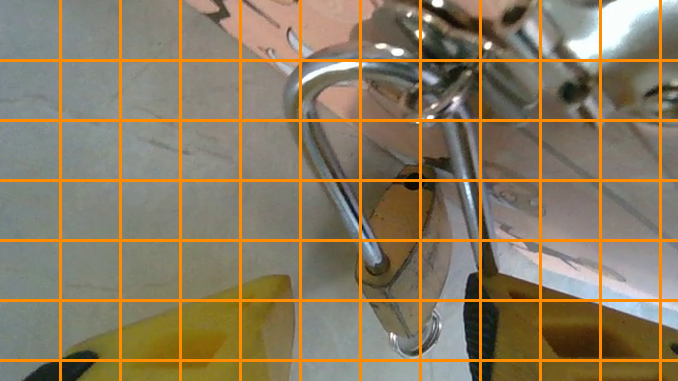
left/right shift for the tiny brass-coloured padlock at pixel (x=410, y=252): right: 0.006 meters
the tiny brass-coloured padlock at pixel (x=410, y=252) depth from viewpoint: 0.094 meters
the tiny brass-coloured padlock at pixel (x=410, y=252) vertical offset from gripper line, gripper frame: up: 0.007 meters
